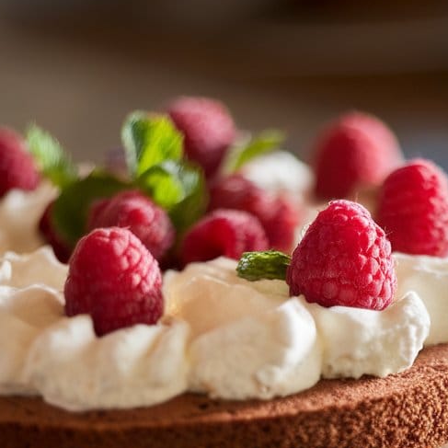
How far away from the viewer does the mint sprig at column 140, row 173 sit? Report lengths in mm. approximately 543 mm
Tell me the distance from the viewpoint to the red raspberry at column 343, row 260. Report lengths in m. approximately 0.475 m
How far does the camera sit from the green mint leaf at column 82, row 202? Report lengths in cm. approximately 54.1 cm
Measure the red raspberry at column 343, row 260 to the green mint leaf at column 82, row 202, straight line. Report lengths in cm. approximately 10.1 cm
